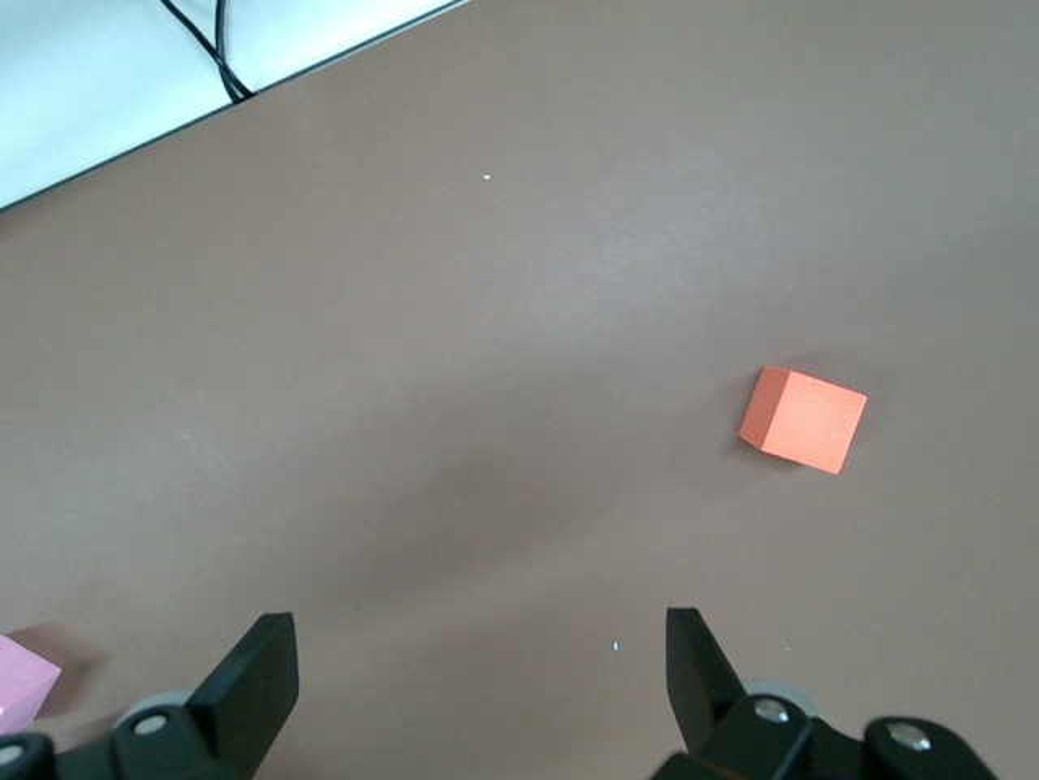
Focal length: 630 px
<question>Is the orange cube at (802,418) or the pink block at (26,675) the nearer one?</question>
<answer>The orange cube.</answer>
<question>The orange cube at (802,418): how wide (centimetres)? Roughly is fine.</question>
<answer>8 centimetres.</answer>
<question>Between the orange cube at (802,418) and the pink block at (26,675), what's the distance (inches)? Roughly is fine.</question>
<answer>27 inches.</answer>
